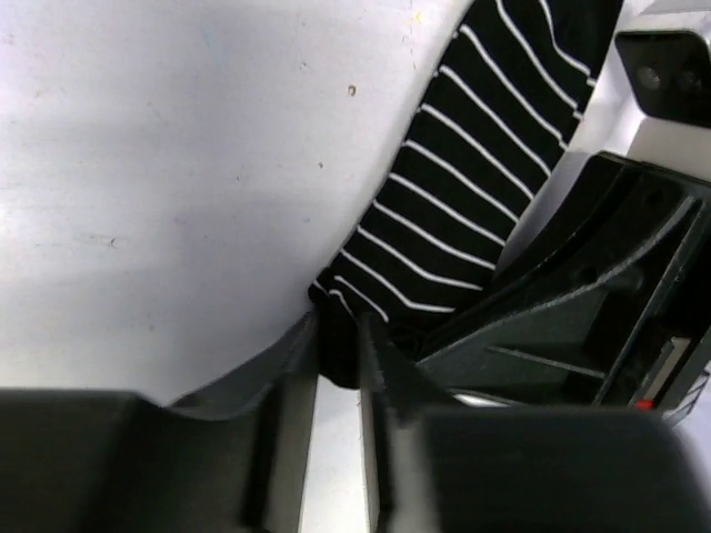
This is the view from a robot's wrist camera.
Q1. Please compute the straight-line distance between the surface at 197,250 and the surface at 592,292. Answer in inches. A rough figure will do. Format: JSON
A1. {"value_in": 6}

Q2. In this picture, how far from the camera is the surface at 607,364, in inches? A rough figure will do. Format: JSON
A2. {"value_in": 7}

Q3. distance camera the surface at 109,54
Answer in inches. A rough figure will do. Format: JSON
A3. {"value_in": 4}

